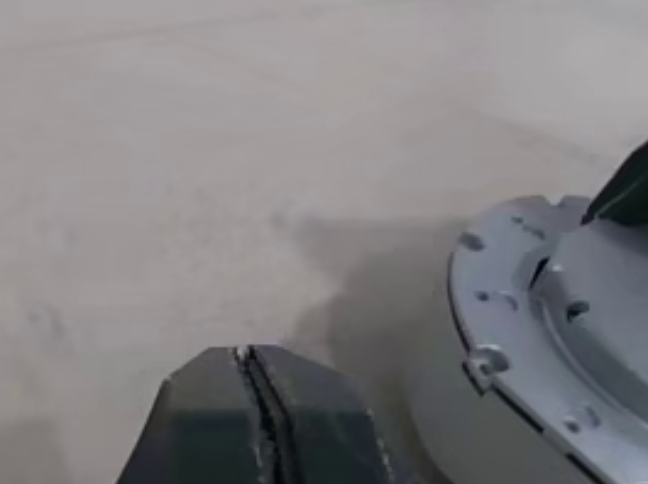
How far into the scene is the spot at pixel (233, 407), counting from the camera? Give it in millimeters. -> 79mm
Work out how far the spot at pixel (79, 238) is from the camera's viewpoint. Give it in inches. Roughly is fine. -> 9in
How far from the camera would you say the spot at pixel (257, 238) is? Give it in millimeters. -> 245mm
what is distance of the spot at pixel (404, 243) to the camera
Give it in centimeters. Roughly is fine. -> 26cm
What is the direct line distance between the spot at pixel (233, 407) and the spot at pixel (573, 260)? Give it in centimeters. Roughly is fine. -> 14cm
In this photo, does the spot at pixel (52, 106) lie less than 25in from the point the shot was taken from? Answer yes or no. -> yes
